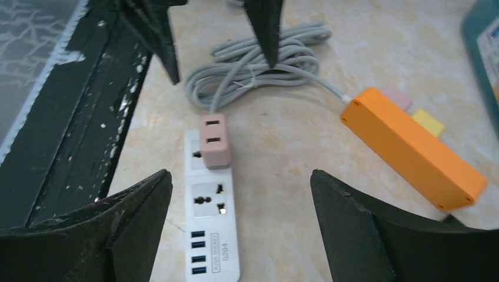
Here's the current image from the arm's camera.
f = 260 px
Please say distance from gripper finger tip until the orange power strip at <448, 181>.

23.2 centimetres

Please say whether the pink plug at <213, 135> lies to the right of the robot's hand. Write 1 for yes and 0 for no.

0

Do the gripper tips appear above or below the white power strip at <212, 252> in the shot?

above

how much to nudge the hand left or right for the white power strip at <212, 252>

left by 3.0 centimetres

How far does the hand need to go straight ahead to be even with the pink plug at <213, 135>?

7.3 centimetres

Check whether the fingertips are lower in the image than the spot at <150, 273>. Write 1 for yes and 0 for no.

0

